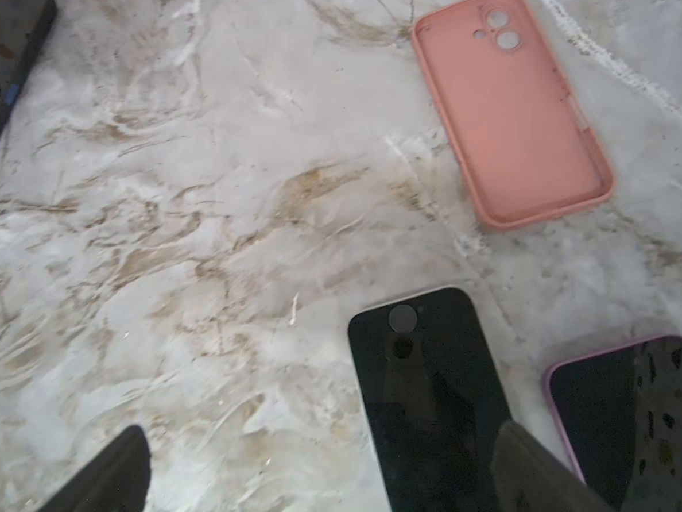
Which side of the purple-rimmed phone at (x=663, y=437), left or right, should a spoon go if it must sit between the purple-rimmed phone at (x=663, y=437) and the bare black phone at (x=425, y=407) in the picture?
left

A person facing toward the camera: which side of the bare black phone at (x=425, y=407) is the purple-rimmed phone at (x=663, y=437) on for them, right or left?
left

